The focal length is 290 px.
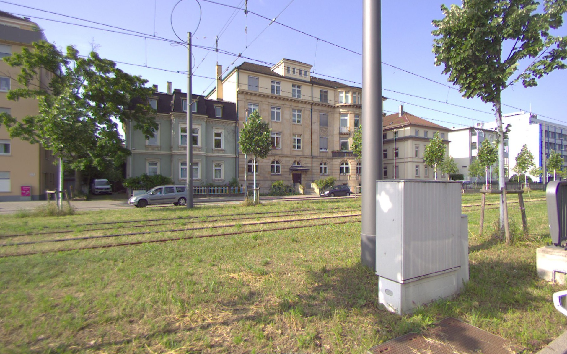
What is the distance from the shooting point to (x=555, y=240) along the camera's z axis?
455 cm

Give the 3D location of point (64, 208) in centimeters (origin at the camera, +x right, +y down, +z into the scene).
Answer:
(-1041, 134, 1371)

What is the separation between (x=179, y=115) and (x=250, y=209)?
2413 cm

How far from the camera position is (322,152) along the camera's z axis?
46.1m

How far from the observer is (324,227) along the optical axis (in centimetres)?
868

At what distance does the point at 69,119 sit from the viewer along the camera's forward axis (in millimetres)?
13587

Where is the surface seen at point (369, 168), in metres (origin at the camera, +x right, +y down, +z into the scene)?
(1.36, -0.18, 4.75)

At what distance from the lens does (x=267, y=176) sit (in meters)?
41.1

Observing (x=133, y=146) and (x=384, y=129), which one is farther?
(x=384, y=129)

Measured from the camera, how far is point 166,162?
34.5 m

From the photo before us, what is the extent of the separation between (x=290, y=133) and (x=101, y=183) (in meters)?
25.0

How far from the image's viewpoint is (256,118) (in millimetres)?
18310

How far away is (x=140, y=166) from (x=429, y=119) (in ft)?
191

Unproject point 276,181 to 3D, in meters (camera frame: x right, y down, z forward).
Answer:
(-1.19, 0.36, 38.29)

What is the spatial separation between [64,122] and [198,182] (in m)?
21.8

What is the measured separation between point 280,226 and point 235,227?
1378 mm

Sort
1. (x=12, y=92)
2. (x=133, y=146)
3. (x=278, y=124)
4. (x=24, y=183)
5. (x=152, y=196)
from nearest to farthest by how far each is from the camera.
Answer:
(x=152, y=196) → (x=12, y=92) → (x=24, y=183) → (x=133, y=146) → (x=278, y=124)

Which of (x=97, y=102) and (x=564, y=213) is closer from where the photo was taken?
(x=564, y=213)

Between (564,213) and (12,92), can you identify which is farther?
(12,92)

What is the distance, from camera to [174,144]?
3373 centimetres

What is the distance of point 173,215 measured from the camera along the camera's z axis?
12073mm

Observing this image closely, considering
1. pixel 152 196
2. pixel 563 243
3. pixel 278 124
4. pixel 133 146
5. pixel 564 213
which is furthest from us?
pixel 278 124

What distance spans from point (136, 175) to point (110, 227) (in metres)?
22.6
